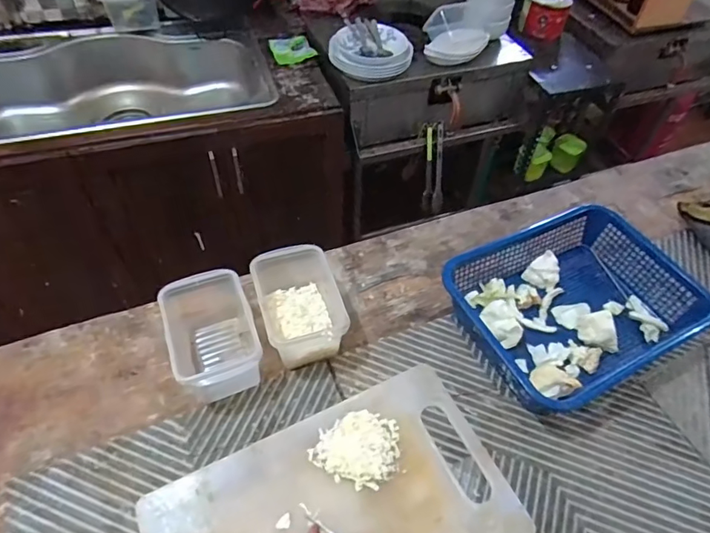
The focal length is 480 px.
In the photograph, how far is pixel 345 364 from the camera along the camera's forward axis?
686mm

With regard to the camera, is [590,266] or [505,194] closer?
[590,266]

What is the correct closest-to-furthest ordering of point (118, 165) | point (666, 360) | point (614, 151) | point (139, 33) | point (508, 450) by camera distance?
point (508, 450), point (666, 360), point (118, 165), point (139, 33), point (614, 151)

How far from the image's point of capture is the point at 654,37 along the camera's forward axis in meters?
1.439

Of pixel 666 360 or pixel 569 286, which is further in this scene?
pixel 569 286

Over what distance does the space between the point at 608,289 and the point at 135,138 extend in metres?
1.116

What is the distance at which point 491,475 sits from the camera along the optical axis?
1.929 feet

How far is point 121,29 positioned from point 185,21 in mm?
178

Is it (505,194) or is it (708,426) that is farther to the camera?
(505,194)

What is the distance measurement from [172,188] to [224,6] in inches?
23.03

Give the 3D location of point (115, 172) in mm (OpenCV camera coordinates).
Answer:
(-620, -245, 1296)

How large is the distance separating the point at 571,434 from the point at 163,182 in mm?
1165

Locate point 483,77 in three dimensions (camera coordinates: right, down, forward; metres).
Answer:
(0.365, -0.534, 1.347)

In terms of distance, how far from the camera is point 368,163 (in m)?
1.462

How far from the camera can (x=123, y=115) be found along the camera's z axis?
5.077 feet

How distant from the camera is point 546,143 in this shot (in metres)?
1.628

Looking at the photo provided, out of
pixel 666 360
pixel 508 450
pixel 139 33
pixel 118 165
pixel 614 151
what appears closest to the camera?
pixel 508 450

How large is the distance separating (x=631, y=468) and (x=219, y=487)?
1.691 ft

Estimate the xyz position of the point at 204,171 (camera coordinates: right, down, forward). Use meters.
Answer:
(-0.403, -0.256, 1.330)

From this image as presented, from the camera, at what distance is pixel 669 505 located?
0.577 meters

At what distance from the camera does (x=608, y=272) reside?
30.73 inches

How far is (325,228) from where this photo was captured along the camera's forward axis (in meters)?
1.539

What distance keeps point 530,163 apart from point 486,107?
0.247 meters
